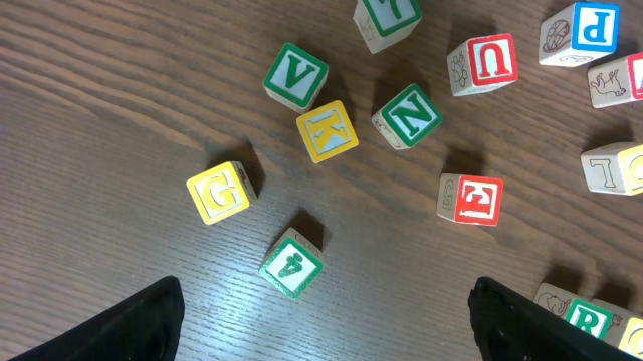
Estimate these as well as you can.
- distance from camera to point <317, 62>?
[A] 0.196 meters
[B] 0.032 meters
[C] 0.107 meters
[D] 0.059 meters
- [A]
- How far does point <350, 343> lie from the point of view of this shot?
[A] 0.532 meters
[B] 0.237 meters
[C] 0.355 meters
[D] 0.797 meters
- [B]
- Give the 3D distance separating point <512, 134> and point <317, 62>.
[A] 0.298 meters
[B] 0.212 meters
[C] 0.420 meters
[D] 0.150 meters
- [D]
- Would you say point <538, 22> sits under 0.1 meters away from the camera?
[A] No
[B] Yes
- [A]
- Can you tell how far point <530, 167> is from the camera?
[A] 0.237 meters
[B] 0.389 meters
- [A]
